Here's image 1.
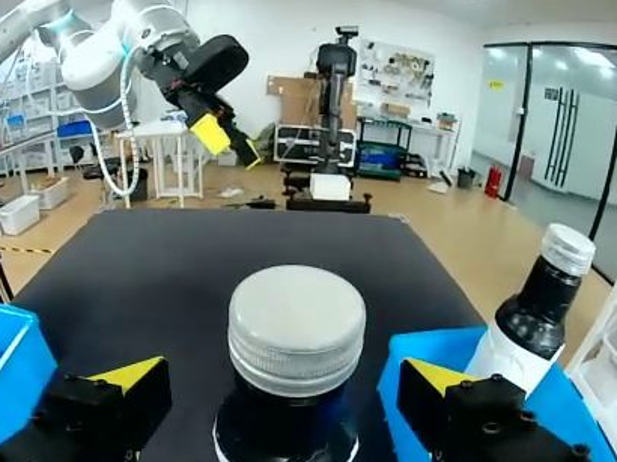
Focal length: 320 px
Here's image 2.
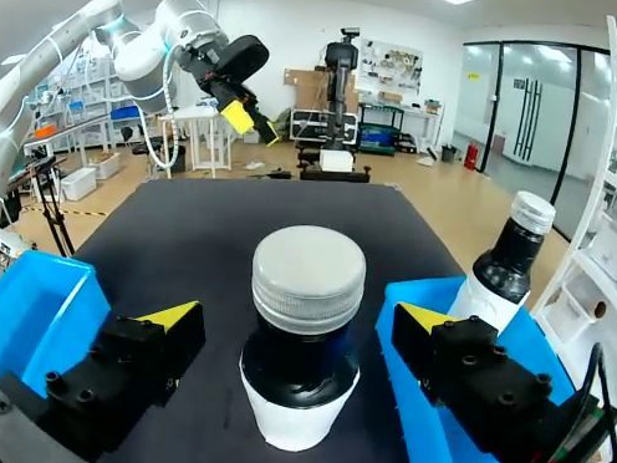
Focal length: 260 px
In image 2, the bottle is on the right.
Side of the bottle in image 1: right.
